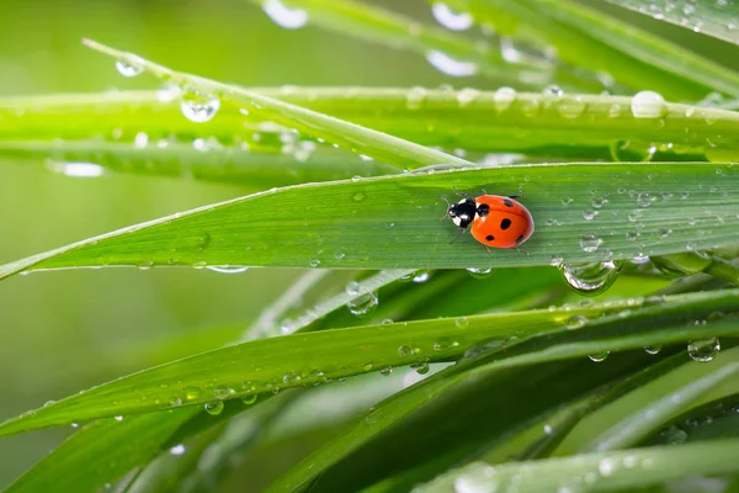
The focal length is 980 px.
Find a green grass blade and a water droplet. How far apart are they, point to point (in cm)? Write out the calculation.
Green grass blade: at (296, 117), depth ≈ 8.7 cm
Water droplet: at (591, 276), depth ≈ 8.7 cm
Offset across the image ≈ 3.0 cm
Depth offset = 8.7 − 8.7 = 0.0 cm
Total distance = √(offset across the image² + depth offset²) = √(3.0² + 0.0²) = 3.0 cm
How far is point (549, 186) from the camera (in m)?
0.08
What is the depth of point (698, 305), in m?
0.08
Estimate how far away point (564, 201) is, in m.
0.08
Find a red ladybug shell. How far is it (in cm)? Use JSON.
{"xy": [501, 222], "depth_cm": 8.5}
